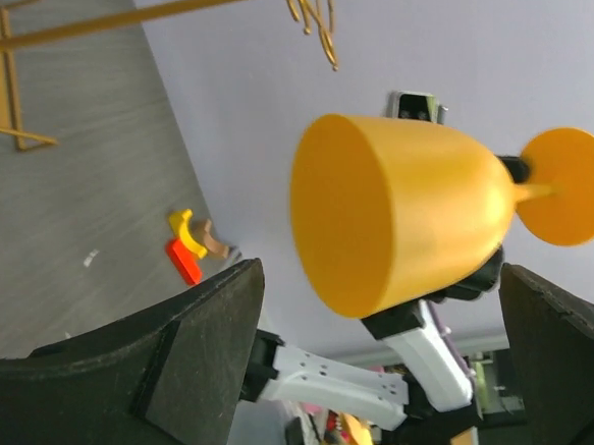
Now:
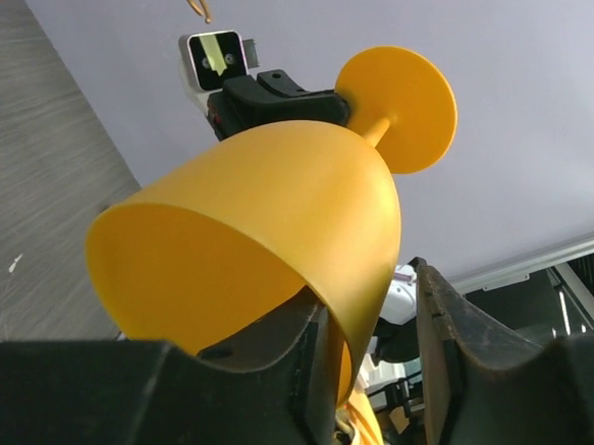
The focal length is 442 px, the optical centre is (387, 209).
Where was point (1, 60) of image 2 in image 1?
[109, 63]
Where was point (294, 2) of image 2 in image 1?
[382, 44]
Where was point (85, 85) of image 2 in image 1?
[171, 92]
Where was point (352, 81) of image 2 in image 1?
moved
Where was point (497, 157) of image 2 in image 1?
hidden
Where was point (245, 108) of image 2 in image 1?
hidden
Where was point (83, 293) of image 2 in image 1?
[141, 294]
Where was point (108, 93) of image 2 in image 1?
[190, 102]
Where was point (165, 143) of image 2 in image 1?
[233, 156]
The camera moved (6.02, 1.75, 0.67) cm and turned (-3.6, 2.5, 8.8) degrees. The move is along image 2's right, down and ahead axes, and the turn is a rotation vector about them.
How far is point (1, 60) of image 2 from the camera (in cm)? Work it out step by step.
Same point in image 1: (109, 63)
Lens distortion: small
Corrected for the turn = (109, 63) rotated by (3.6, -2.5, -8.8) degrees = (53, 75)
Shift in x = 53 - 1 = 52 px
Pixels from centre = 53 - 387 = -334 px
Depth = (focal length × move right - pixels from centre × move ahead) / shift = (442 × 6.02 - (-334) × 0.67) / 52 = (2660.84 - (-223.78)) / 52 = 2884.62 / 52 = 55.5 cm
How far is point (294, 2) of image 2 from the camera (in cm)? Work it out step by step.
Same point in image 1: (382, 44)
Lens distortion: small
Corrected for the turn = (382, 44) rotated by (3.6, -2.5, -8.8) degrees = (334, 15)
Shift in x = 334 - 294 = 40 px
Pixels from centre = 334 - 387 = -53 px
Depth = (focal length × move right - pixels from centre × move ahead) / shift = (442 × 6.02 - (-53) × 0.67) / 40 = (2660.84 - (-35.51)) / 40 = 2696.35 / 40 = 67.4 cm
